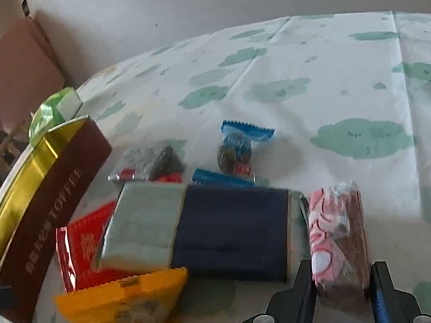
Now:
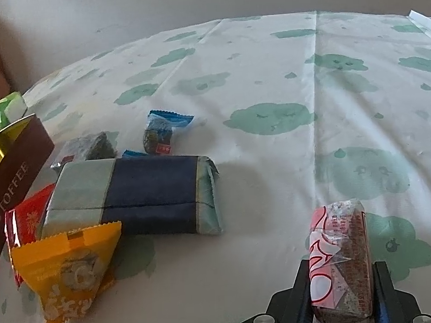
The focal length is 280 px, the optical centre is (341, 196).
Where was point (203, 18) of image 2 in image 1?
[267, 13]
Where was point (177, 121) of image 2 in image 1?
[256, 136]
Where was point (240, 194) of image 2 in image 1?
hidden
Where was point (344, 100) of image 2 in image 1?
out of view
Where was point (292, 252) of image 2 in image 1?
hidden
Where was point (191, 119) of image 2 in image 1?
[272, 133]
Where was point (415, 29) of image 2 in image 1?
out of view
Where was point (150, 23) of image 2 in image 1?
[211, 18]
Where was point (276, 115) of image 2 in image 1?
[370, 134]
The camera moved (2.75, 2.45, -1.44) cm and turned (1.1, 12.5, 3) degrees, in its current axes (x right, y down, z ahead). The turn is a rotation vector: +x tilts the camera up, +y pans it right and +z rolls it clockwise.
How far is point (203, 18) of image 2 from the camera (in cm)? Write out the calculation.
Match in image 1: (267, 13)
Lens distortion: too large to triangulate
Depth by eye ≈ 91.0 cm
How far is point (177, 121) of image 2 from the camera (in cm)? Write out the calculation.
Match in image 1: (256, 136)
Lens distortion: too large to triangulate
Depth by eye ≈ 19.4 cm
